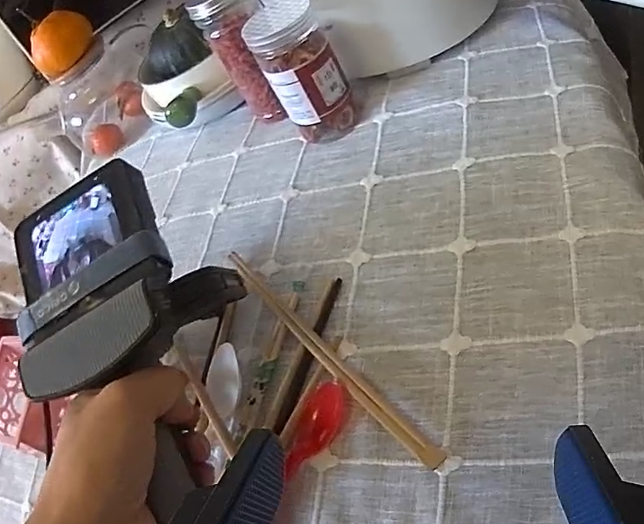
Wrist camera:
Operator: Relative to the camera, is the spot at 3,415 nearer than the spot at 47,111?
Robot: Yes
Operator: Can you estimate how far the spot at 47,111 is from the spot at 41,196 in meters? Just the number.
Robot: 0.133
Operator: Can you measure the spot at 599,301 to the spot at 157,29 in meters? Just the number.
Robot: 0.517
Operator: What's the z-distance of the spot at 599,301 from the camera in meters? Just the number.
Robot: 0.266
Operator: Of the spot at 41,196 and the spot at 157,29, which sits deeper in the scene?
Robot: spot at 41,196
Operator: Quick check: how far is the spot at 3,415 from the spot at 391,5 in meters? Just the number.
Robot: 0.430
